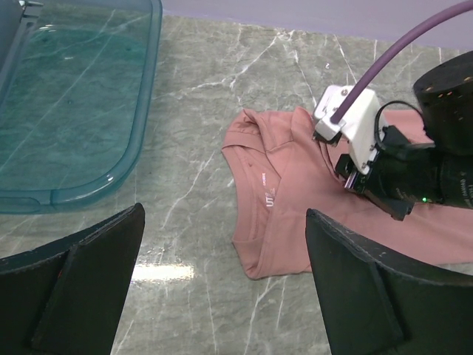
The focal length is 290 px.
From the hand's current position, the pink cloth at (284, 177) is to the right.
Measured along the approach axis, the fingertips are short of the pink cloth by 183 mm.
